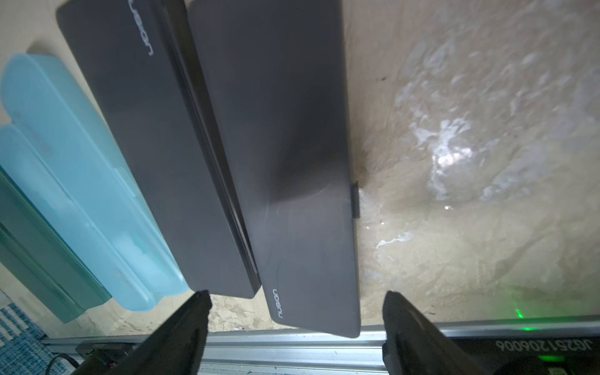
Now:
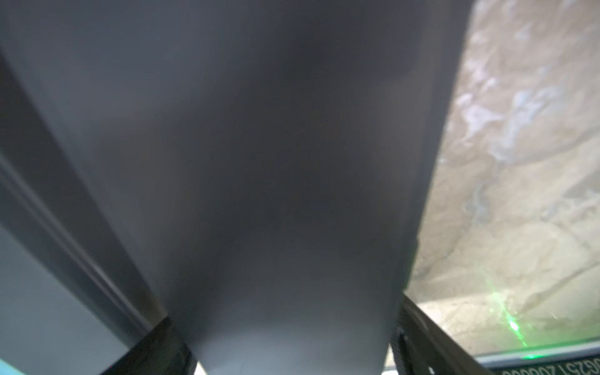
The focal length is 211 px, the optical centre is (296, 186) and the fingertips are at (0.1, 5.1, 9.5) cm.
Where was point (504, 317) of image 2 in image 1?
[482, 282]
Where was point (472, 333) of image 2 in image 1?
[460, 296]
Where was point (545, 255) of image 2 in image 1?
[496, 226]
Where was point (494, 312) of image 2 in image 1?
[472, 275]
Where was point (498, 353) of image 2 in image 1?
[489, 322]
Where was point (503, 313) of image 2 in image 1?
[480, 278]
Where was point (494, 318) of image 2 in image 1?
[474, 282]
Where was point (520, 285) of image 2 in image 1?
[486, 252]
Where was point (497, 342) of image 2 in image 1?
[484, 309]
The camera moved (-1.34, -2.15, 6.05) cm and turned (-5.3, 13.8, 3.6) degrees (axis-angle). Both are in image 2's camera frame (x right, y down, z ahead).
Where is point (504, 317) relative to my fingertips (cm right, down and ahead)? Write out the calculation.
In image 1: (482, 282)
Lens distortion: small
With the camera's turn undone = (482, 282) rotated by (5.3, -13.8, -3.6) degrees = (406, 239)
Disparity in x = 406 - 504 = -98 px
Pixels from centre = 406 - 296 = 110 px
Depth = (focal length * move right - pixels from centre * move ahead) / disparity = (211 * (-1.34) - 110 * 6.05) / (-98) = (-282.74 - 665.5) / (-98) = -948.24 / (-98) = 9.7 cm
Right of the camera: about 9.6 cm
Down from the camera: about 5.6 cm
Offset = (right, down, depth) - fingertips = (9.6, 5.6, 9.7) - (0.1, 5.1, 9.5) = (9.5, 0.5, 0.2) cm
Would the fingertips close on that exact spot? no
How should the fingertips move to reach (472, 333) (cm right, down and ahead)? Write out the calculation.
In image 1: (460, 296)
Lens distortion: small
With the camera's turn undone = (460, 296) rotated by (5.3, -13.8, -3.6) degrees = (391, 252)
Disparity in x = 391 - 472 = -81 px
Pixels from centre = 391 - 296 = 95 px
Depth = (focal length * move right - pixels from centre * move ahead) / disparity = (211 * (-1.34) - 95 * 6.05) / (-81) = (-282.74 - 574.75) / (-81) = -857.49 / (-81) = 10.6 cm
Right of the camera: about 8.9 cm
Down from the camera: about 6.9 cm
Offset = (right, down, depth) - fingertips = (8.9, 6.9, 10.6) - (0.1, 5.1, 9.5) = (8.8, 1.8, 1.1) cm
Would the fingertips close on that exact spot? no
